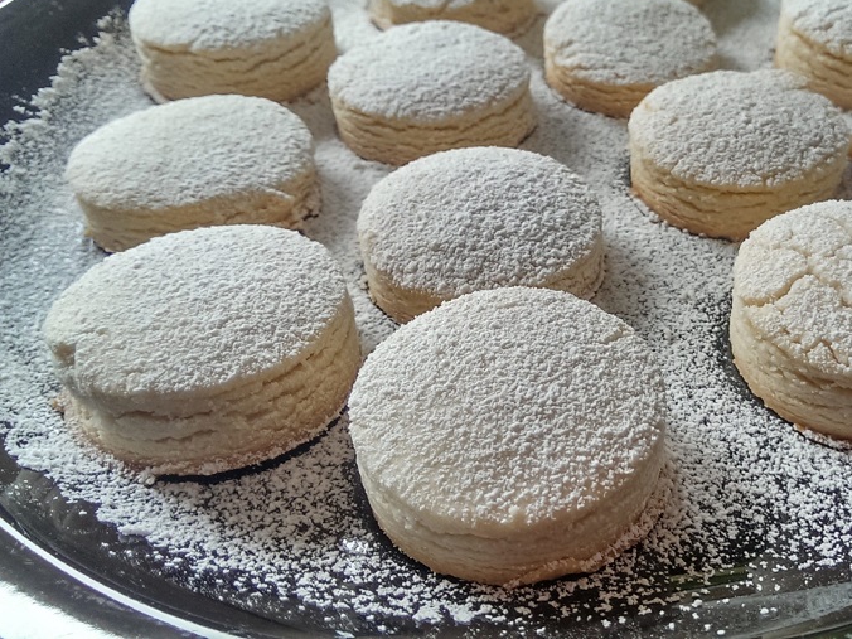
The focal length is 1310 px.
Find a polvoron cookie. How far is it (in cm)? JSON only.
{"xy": [511, 436], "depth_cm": 20.4}
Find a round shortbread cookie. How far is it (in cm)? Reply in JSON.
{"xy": [206, 349], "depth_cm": 21.6}
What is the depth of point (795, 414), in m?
0.230
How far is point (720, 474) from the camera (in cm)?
22.4
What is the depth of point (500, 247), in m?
0.242
